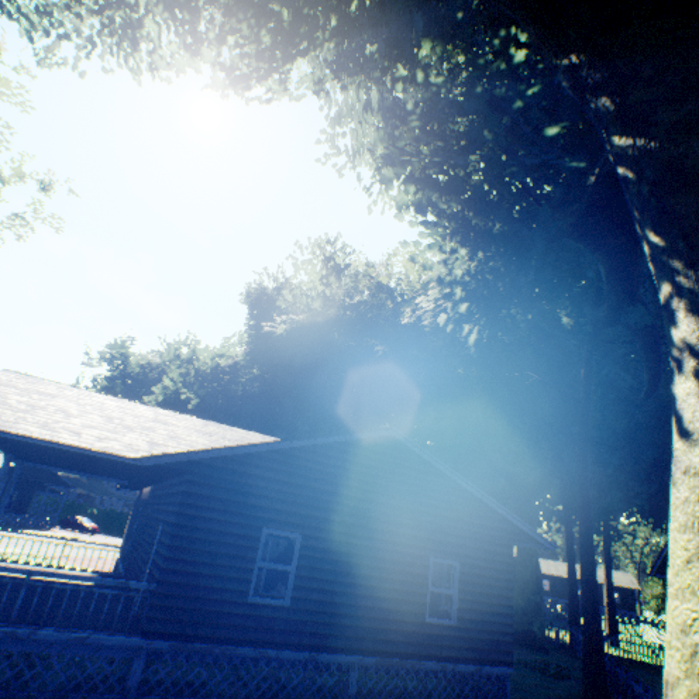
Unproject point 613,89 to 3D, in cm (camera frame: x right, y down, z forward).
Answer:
(492, -486, 843)

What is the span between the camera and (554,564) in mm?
79465

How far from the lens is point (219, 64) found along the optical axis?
1357 cm

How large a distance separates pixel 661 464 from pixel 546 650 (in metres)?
11.6

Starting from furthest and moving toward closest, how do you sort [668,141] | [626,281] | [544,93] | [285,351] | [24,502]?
[24,502] > [285,351] > [626,281] > [544,93] > [668,141]

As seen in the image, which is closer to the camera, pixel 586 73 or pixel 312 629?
pixel 586 73

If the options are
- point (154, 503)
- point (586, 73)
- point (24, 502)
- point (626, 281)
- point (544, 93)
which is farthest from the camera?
point (24, 502)

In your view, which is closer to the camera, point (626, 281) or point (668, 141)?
point (668, 141)

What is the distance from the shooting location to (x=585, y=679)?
48.9ft

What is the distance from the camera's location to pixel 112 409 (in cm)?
1322

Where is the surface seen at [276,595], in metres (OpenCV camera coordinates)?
(-3.26, 10.88, 20.15)

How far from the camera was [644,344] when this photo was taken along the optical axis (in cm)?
1524

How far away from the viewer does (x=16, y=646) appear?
28.0 ft

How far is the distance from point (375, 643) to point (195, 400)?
2087cm

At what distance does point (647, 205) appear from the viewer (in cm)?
784

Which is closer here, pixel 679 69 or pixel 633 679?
pixel 679 69

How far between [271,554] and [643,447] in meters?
19.2

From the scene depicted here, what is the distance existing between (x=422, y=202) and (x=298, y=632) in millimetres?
14333

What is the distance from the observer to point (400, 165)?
1685cm

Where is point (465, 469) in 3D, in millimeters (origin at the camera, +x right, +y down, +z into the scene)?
(7973, 8321, 31552)

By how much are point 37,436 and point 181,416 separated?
249 inches

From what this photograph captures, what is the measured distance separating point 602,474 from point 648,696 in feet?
42.3

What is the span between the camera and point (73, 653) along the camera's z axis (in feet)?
29.2
